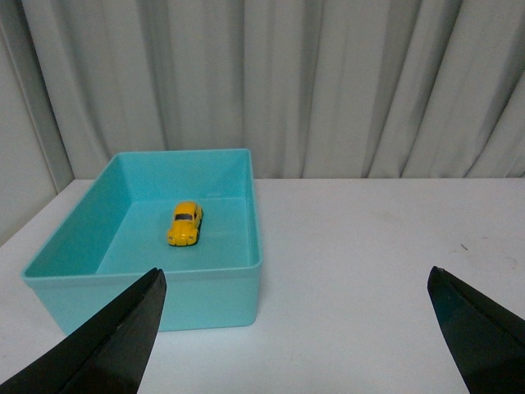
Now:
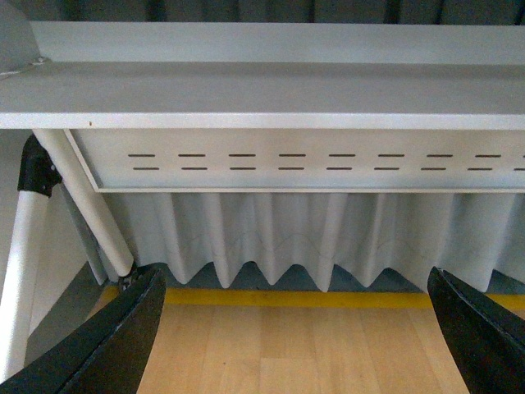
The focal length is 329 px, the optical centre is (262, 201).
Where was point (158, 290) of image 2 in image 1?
on the gripper
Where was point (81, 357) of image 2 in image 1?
on the gripper
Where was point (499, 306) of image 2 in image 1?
on the gripper
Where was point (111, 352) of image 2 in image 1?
on the gripper
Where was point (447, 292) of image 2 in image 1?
on the gripper
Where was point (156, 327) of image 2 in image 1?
on the gripper
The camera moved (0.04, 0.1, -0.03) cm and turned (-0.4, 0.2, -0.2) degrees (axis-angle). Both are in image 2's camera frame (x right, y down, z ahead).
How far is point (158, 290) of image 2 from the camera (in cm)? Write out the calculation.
Same point in image 1: it moves with the camera, so can't triangulate
Estimated depth ≈ 9.6 cm
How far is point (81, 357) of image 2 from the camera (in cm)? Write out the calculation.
Same point in image 1: it moves with the camera, so can't triangulate
Estimated depth ≈ 6.5 cm
